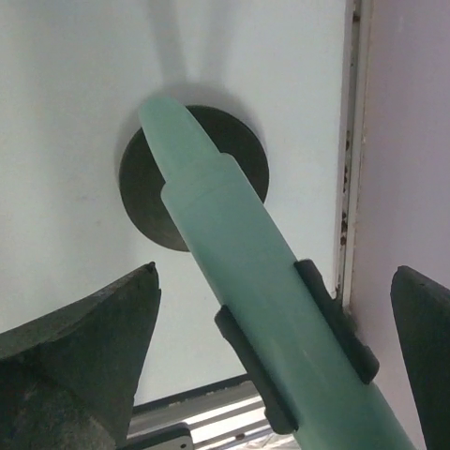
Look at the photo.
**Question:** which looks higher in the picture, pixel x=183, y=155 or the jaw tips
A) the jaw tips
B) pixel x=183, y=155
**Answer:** B)

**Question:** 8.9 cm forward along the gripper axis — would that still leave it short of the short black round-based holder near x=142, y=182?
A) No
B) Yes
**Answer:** B)

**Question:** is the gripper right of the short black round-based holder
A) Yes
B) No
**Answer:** A)

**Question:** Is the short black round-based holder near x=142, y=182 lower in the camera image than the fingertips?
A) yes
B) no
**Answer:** B)

